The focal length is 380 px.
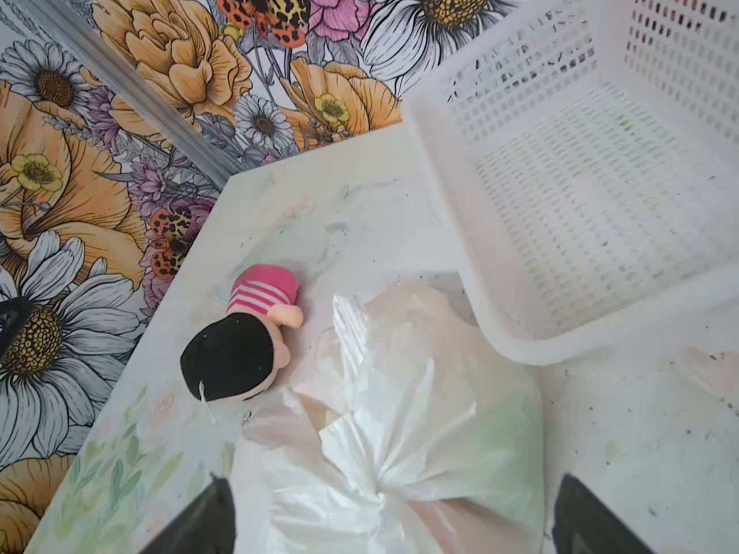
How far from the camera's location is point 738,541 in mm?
204

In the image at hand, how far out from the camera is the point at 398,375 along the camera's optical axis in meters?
0.25

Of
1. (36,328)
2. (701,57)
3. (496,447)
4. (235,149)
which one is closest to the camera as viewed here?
(496,447)

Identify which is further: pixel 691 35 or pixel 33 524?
pixel 33 524

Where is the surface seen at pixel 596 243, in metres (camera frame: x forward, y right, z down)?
(0.330, 0.204, -0.028)

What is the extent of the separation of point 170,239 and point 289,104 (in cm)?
37.1

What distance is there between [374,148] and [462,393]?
470 mm

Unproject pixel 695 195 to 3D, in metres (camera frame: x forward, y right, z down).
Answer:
(0.303, 0.274, -0.064)

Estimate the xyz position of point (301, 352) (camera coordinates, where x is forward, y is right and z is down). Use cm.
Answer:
(48.1, -8.3, 8.8)

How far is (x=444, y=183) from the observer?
1.104 ft

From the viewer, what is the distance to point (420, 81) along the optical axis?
17.06 inches

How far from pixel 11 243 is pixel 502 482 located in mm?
780

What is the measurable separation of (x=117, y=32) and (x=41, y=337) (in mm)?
501

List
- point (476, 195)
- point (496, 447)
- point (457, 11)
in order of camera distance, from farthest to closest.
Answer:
point (457, 11) > point (476, 195) > point (496, 447)

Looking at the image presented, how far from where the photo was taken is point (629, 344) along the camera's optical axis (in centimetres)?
28.3

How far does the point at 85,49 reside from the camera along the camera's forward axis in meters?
0.72

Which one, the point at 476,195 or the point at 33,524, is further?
the point at 33,524

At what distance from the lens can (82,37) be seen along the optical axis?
708 millimetres

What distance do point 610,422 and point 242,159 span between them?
85.8 cm

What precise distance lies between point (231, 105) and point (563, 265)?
68.4 centimetres

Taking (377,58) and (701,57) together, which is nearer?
(701,57)

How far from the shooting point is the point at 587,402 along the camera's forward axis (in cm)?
28.1

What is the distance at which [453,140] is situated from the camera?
461 mm
